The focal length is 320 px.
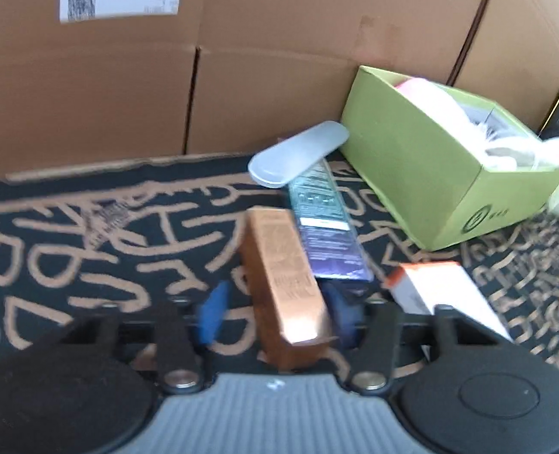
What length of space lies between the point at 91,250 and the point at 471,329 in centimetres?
18.9

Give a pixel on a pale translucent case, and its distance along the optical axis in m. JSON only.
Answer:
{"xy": [300, 154], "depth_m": 0.239}

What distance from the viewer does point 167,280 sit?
16.9 centimetres

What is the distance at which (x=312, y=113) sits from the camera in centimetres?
29.9

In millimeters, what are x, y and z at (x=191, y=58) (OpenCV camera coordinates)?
(-64, -123, 204)

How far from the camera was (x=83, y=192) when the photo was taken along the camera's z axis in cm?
19.7

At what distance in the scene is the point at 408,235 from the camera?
10.05 inches

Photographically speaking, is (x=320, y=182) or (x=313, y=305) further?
(x=320, y=182)

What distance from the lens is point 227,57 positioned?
0.713 feet

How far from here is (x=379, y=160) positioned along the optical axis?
0.278 m

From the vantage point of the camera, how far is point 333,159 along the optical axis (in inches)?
12.70

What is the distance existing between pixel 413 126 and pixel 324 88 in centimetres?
9.6

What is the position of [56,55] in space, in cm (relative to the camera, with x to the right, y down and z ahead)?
(-14.8, -11.1, 15.0)

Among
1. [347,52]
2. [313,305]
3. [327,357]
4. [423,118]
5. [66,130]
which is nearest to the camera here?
[313,305]

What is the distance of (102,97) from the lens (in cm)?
19.1

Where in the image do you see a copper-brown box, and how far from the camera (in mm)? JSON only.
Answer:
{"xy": [285, 279], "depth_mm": 140}

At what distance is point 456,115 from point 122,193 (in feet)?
1.002

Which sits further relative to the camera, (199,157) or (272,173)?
(199,157)

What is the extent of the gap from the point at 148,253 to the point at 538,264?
15.46 inches
